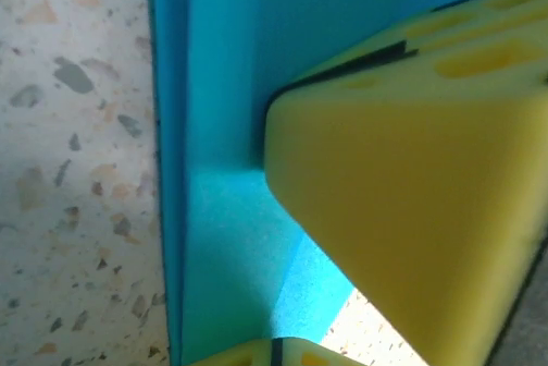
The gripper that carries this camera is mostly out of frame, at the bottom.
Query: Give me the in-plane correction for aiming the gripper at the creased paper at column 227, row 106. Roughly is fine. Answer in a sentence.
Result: Move 1 centimeter to the left and 6 centimeters up to align with the creased paper at column 227, row 106.
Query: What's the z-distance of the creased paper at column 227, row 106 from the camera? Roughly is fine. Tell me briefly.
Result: Roughly 7 centimeters from the viewpoint.
